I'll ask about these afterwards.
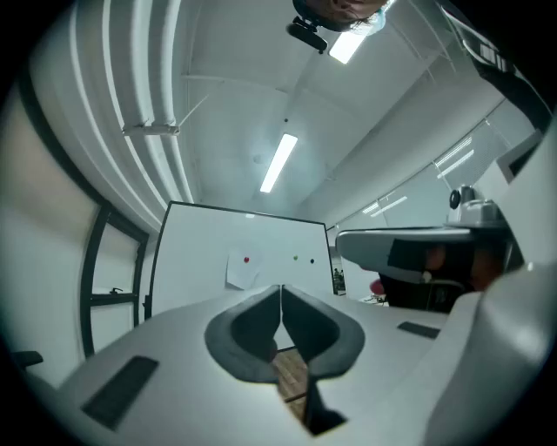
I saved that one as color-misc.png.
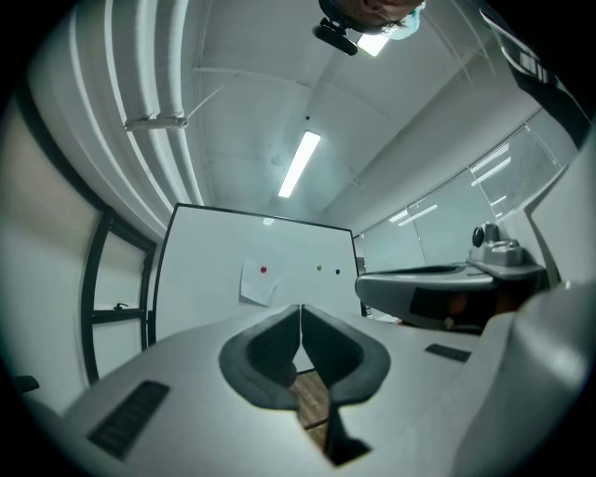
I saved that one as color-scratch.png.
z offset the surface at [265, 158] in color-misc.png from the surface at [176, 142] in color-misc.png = 174.4 cm.
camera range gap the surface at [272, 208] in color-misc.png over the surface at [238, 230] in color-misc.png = 314.4 cm.
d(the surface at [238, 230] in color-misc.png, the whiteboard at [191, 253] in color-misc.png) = 29.6 cm.
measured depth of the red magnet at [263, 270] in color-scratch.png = 68.3 cm.
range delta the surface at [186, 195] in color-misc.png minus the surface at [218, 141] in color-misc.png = -86.7 cm.
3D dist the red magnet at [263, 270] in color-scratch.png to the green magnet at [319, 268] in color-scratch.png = 33.0 cm.
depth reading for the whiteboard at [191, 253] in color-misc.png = 62.7 cm.
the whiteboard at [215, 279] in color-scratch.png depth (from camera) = 57.9 cm.
